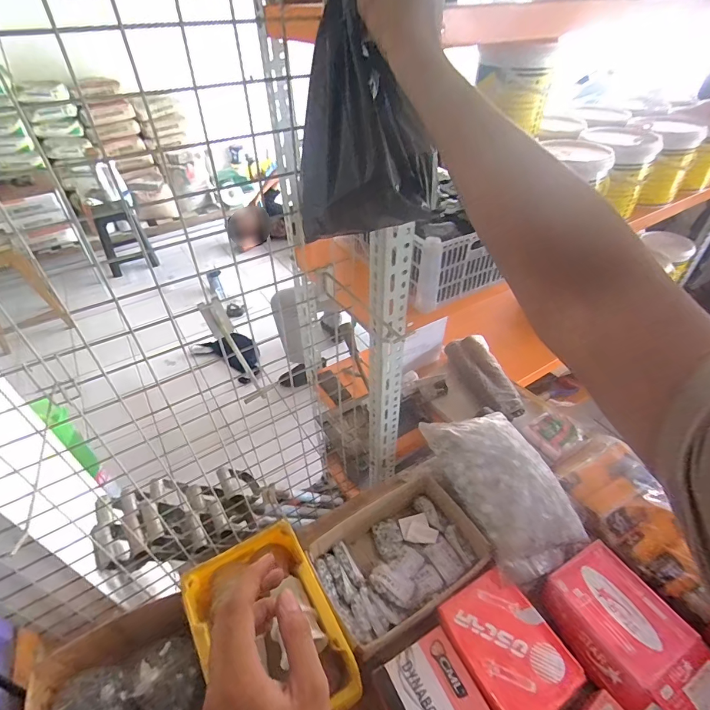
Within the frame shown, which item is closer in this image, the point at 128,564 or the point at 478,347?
the point at 128,564

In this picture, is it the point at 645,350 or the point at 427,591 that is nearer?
the point at 645,350

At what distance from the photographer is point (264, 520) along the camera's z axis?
1069 millimetres

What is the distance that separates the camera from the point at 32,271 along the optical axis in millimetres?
2301

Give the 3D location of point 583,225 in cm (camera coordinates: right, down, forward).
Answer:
(15.6, -8.9, 27.4)

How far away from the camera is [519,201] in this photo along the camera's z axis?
0.30 m

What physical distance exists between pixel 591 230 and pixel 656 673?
71.7 centimetres

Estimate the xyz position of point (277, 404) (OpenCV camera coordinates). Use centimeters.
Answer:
(-39.8, 25.3, 205.7)

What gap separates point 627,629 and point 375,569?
415 millimetres

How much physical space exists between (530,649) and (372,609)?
0.841 feet

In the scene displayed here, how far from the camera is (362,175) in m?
0.41

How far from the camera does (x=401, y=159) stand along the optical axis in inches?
16.54

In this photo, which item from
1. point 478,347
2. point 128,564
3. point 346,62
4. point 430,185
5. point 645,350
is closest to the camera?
point 645,350

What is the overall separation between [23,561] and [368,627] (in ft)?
1.85

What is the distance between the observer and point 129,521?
888 millimetres

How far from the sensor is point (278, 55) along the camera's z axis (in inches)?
29.80

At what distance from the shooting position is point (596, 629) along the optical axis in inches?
25.59

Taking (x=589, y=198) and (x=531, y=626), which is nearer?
(x=589, y=198)

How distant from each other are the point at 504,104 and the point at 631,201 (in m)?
0.39

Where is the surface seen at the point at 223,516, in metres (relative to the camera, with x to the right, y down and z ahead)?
(-0.334, 0.410, 1.015)

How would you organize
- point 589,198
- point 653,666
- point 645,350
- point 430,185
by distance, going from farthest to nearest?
point 653,666 → point 430,185 → point 589,198 → point 645,350

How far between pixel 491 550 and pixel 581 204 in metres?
0.64

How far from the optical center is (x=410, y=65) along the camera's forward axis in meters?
0.35
